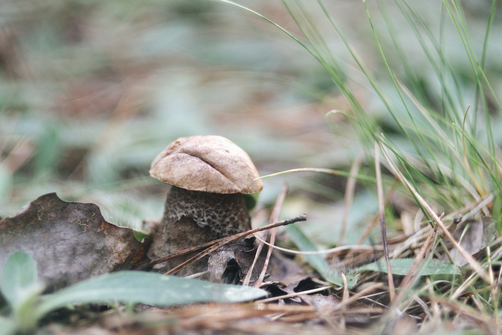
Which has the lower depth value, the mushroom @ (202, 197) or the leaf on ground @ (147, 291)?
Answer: The leaf on ground.
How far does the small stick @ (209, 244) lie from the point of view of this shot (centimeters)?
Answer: Around 16.5 centimeters.
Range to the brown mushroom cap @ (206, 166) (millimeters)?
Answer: Around 157 millimeters.
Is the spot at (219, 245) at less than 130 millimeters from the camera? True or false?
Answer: False.
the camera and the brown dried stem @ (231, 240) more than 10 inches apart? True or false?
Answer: False.
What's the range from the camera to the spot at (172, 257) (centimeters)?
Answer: Around 16.3 centimeters.
